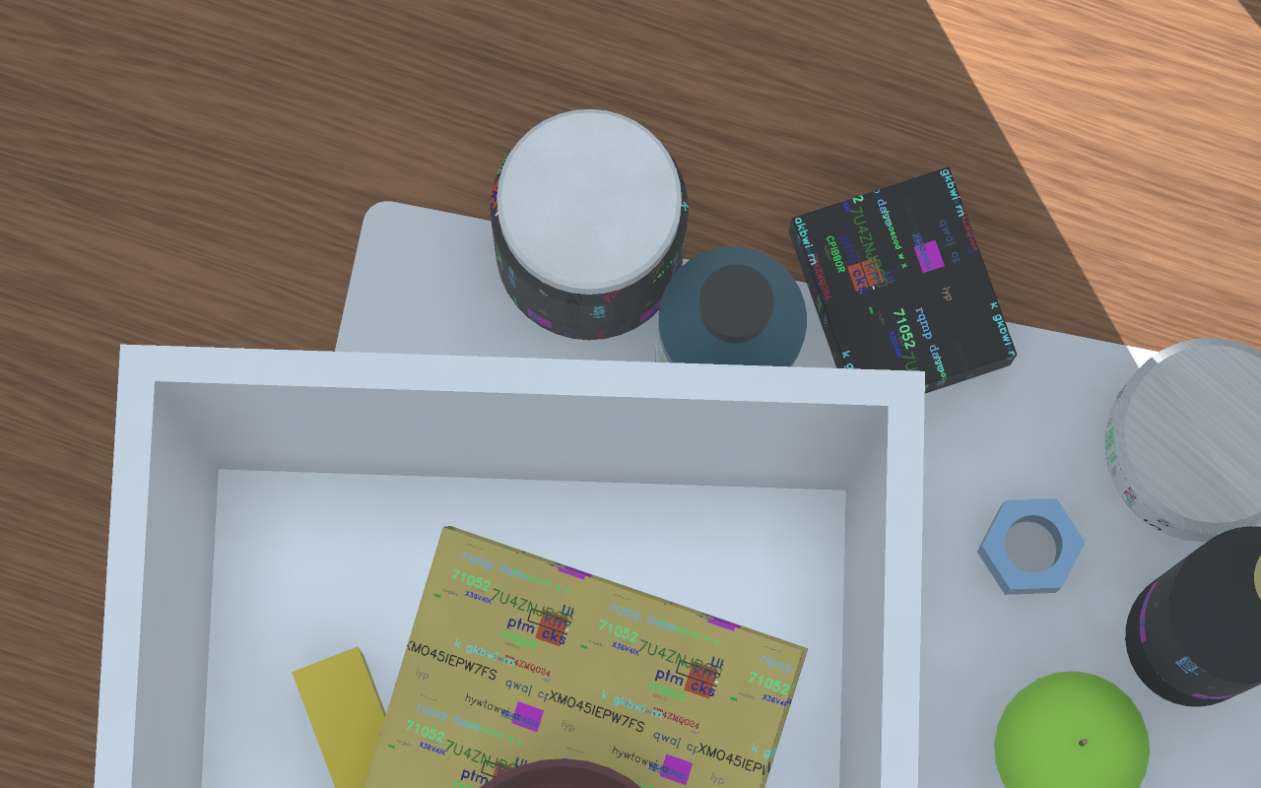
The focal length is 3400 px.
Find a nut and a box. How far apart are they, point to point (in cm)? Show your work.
Nut: pixel (1051, 522), depth ≈ 146.0 cm
Box: pixel (903, 283), depth ≈ 146.9 cm
Gap across the image ≈ 12.1 cm
Depth gap = 146.9 − 146.0 = 0.9 cm
Total distance = √(gap across the image² + depth gap²) = √(12.1² + 0.9²) = 12.1 cm
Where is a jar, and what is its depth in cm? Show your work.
Pixel: (588, 224)
Edge pixels: (492, 224), (686, 224)
Apparent size = 686 − 492 = 194 px
Physical size ≈ 8.1 cm
Depth = focal length × physical size / apparent size = 3400 × 8.1 / 194 = 142.0 cm
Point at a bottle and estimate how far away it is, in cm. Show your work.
Pixel: (731, 311)
Edge pixels: (660, 303), (805, 308)
Apparent size = √((805 − 660)² + (308 − 303)²) = 145 px
Physical size ≈ 6.0 cm
Depth = focal length × physical size / apparent size = 3400 × 6.0 / 145 = 140.7 cm
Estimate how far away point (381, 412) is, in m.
1.315
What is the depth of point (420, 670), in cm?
139.3
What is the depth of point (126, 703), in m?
1.242
